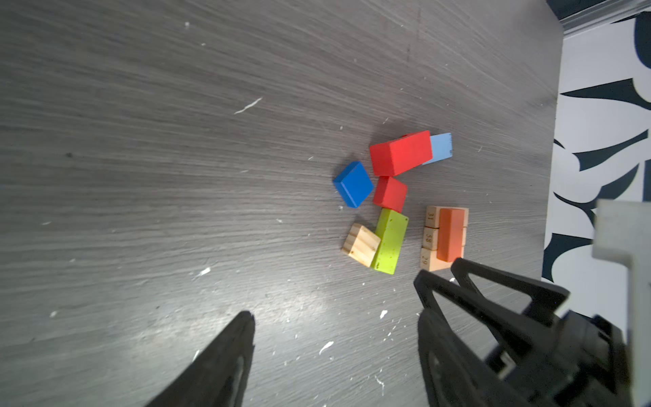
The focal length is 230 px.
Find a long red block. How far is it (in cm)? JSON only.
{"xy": [401, 154], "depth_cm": 21.8}
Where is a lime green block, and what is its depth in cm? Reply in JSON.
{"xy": [392, 222], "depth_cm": 23.8}
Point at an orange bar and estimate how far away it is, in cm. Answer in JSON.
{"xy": [451, 232], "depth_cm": 26.9}
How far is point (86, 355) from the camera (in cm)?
13.1
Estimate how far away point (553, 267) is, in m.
0.57
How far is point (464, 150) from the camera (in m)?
0.33
